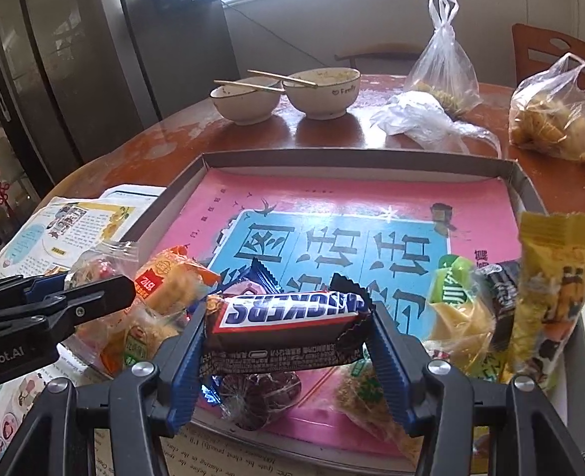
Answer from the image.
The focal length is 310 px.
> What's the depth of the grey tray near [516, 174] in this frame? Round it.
Depth: 20 centimeters.
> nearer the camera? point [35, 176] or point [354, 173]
point [354, 173]
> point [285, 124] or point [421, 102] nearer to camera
Point [421, 102] is closer.
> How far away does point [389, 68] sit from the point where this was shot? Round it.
It's 105 centimeters away.
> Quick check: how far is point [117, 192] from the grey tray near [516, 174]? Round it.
Just about 45 centimeters.
